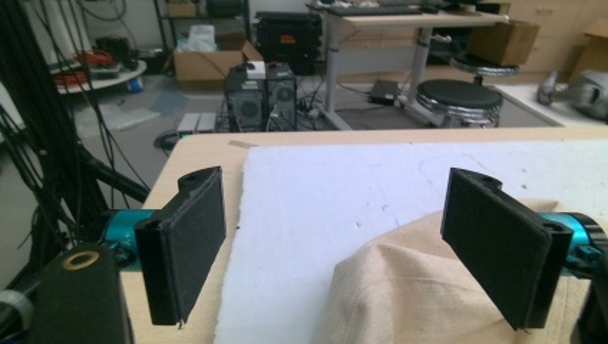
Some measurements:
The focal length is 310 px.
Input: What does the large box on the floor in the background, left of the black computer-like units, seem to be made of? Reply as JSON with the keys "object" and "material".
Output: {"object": "box", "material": "cardboard"}
Input: Estimate how far the cloth at [400, 285] lies from pixel [264, 52] in the physical scene.
Output: Roughly 104.5 in.
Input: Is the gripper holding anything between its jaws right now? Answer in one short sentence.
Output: No, the jaws are open and not gripping anything.
Input: For this image, determine the depth of pixel [419, 264].
Output: It's 6.1 in away.
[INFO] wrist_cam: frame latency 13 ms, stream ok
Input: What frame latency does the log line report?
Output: 13 ms
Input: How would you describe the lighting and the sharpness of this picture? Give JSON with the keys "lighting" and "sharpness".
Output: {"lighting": "bright and even indoor light", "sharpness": "slightly soft and grainy"}
